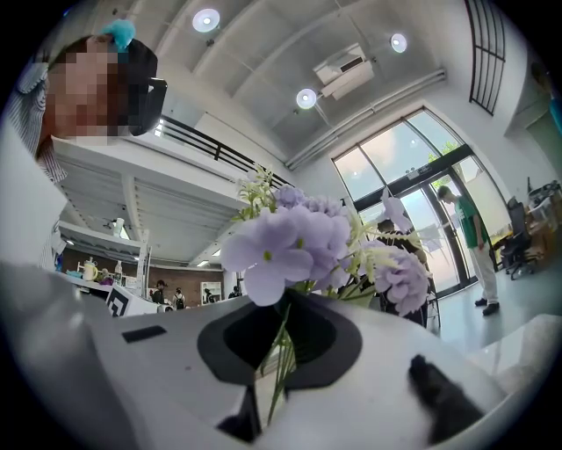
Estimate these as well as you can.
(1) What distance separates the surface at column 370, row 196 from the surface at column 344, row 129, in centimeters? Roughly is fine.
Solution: ~204 centimeters
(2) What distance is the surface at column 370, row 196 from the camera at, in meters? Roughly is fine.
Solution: It's roughly 2.86 meters from the lens.
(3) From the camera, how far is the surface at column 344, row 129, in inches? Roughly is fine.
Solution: Roughly 121 inches.
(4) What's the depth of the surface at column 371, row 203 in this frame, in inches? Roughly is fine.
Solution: 112 inches from the camera.
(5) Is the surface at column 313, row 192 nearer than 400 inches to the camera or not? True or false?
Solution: true
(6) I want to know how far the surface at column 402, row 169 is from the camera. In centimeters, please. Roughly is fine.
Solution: Around 240 centimeters.
